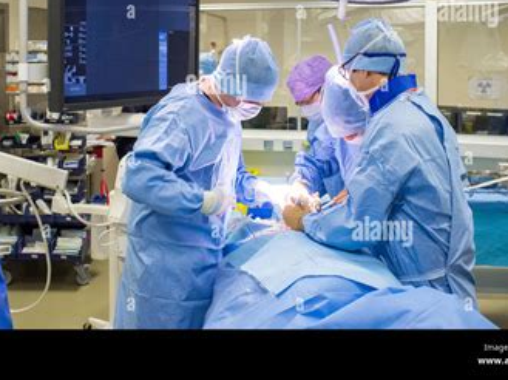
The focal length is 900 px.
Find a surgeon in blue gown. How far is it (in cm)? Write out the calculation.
Pixel: (189, 189)
Edge pixels: (142, 328), (238, 40)
Span in pixels = sqrt((238 - 142)^2 + (328 - 40)^2) = 304 px
Real span: about 118.5 cm
Depth = focal length * real span / span in pixels = 900 * 118.5 / 304 = 350.8 cm
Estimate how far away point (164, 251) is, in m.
3.515
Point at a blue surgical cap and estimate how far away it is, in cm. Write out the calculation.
Pixel: (342, 107)
Edge pixels: (329, 71), (351, 135)
Span in pixels = sqrt((351 - 329)^2 + (135 - 71)^2) = 68 px
Real span: about 28.3 cm
Depth = focal length * real span / span in pixels = 900 * 28.3 / 68 = 374.6 cm
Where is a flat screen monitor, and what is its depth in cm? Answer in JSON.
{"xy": [116, 30], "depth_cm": 335.7}
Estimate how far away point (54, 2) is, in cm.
313.7
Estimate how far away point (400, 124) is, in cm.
327.5
